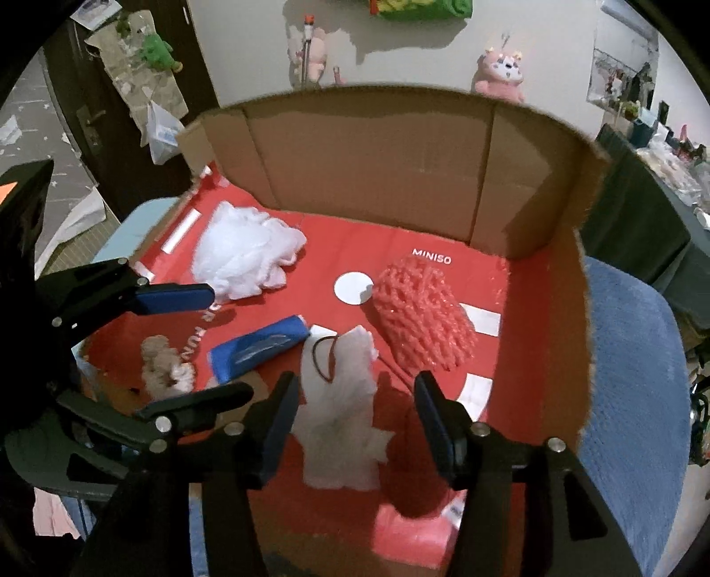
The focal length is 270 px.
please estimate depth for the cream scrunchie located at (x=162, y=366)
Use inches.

6.6

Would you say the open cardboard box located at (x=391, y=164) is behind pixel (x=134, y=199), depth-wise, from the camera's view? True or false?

False.

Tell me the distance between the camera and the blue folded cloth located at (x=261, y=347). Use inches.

7.0

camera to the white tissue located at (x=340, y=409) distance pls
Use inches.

6.6

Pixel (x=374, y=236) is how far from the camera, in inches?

9.8

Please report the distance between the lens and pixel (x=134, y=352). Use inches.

7.7

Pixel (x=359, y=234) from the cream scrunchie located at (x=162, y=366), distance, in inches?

8.2

